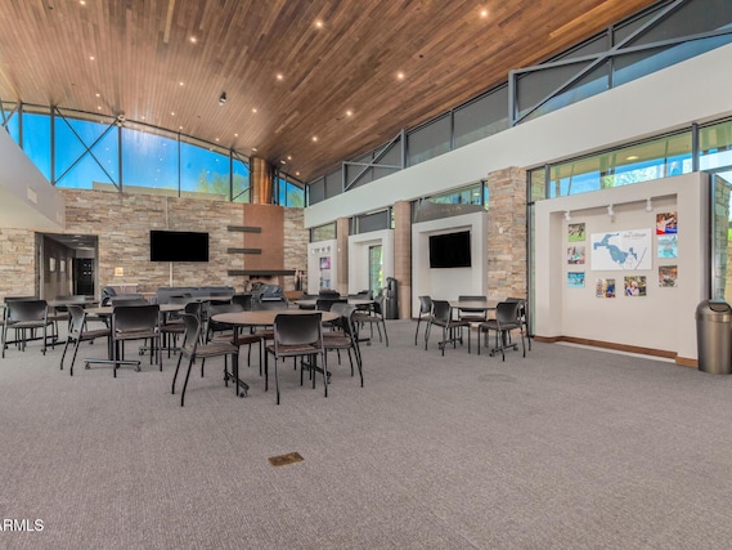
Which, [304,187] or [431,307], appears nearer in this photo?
[431,307]

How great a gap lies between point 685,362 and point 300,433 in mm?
5237

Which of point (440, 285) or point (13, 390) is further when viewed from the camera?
point (440, 285)

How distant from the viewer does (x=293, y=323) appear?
4.08 metres

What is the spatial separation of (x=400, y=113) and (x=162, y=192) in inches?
354

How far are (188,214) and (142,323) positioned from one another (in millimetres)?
10451

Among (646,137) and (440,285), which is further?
(440,285)

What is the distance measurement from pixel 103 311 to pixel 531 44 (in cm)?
785

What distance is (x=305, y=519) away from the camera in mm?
2030

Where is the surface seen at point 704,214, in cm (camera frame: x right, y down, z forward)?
(439, -78, 538)

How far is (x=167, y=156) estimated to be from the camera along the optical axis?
14.2 meters

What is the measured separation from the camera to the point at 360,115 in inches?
405

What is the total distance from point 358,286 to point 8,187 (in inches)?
358

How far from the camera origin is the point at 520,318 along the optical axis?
645 centimetres

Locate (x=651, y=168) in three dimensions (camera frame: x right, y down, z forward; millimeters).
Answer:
(4252, -1590, 6177)

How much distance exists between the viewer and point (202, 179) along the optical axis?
14799mm

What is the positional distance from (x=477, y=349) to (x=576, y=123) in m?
4.13

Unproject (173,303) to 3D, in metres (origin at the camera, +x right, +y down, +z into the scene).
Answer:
(-3.55, 0.52, 7.59)

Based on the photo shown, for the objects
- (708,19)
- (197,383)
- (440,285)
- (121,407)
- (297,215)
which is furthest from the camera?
(297,215)

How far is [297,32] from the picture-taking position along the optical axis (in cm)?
701

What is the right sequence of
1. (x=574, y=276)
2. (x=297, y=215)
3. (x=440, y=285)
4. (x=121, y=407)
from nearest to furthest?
(x=121, y=407), (x=574, y=276), (x=440, y=285), (x=297, y=215)

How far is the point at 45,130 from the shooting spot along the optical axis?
1250cm

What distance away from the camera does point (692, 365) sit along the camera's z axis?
5.38m
